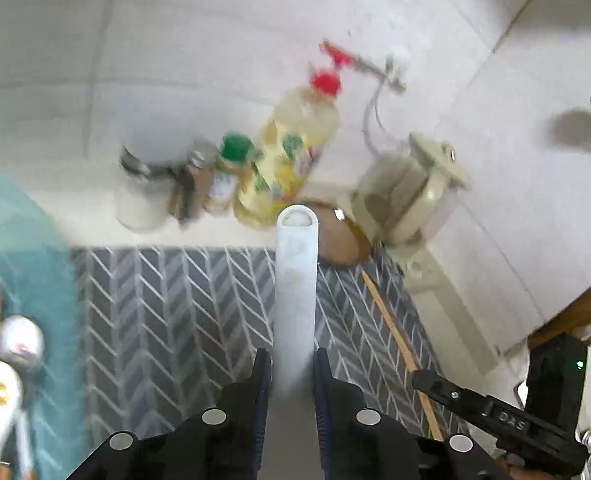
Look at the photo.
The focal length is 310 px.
**Question:** I want the one farther from the camera, the spot at pixel column 372, row 165 or the spot at pixel column 118, row 124.
**Answer:** the spot at pixel column 372, row 165

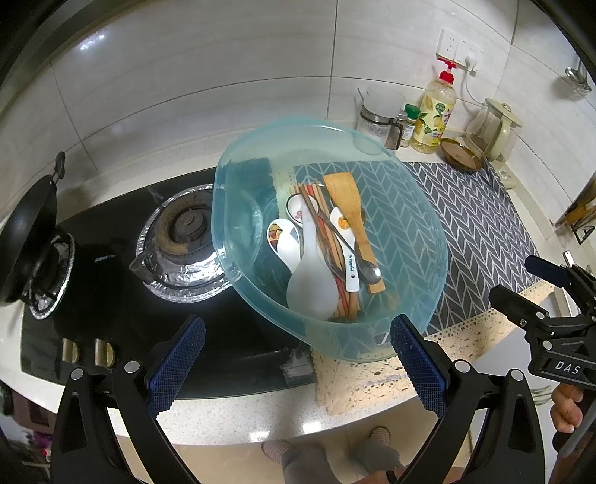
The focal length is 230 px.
**Question:** I want the one farther from the camera, the spot at pixel column 362, row 436 or the spot at pixel column 370, row 218.
**Answer:** the spot at pixel column 362, row 436

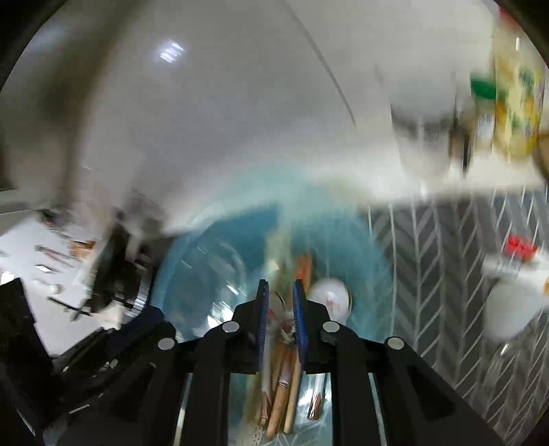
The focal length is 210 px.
**Question:** I want the one farther from the camera, the spot at pixel column 213, row 297 or the spot at pixel column 146, row 225.
**Answer:** the spot at pixel column 146, row 225

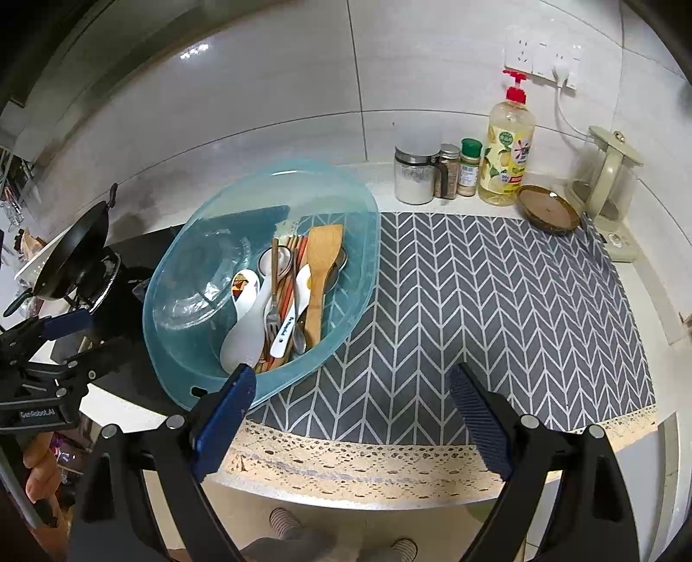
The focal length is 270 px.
**Question:** I want the one farther from the camera, the spot at pixel column 390, row 247 or the spot at pixel column 551, row 394.
**Answer:** the spot at pixel column 390, row 247

